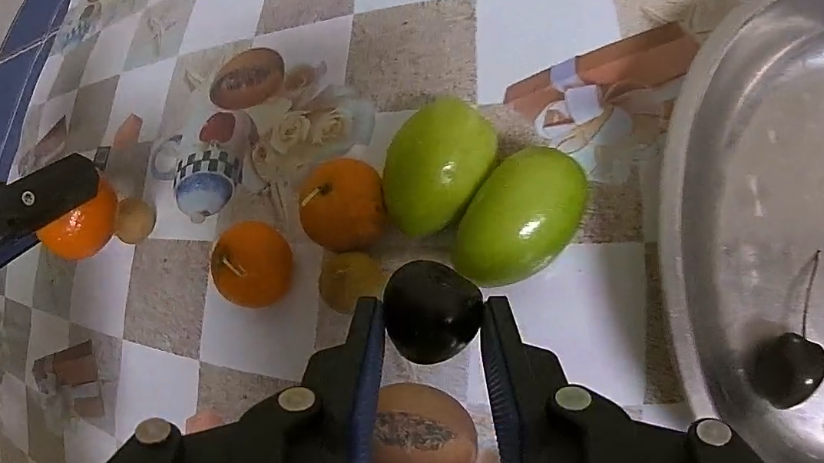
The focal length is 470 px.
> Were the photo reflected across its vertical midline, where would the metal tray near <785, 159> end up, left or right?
left
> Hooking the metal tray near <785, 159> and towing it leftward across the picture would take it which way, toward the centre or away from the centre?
toward the centre
